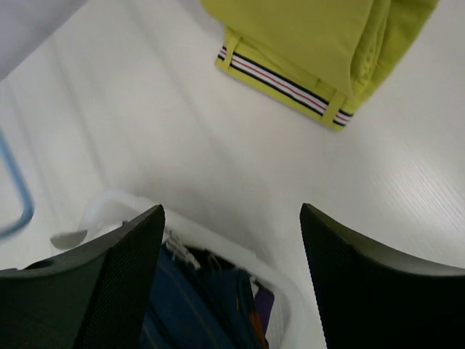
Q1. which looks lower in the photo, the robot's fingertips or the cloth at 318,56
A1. The robot's fingertips

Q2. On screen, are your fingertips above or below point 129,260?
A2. Above

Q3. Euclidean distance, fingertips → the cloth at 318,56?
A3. Around 7.0 inches

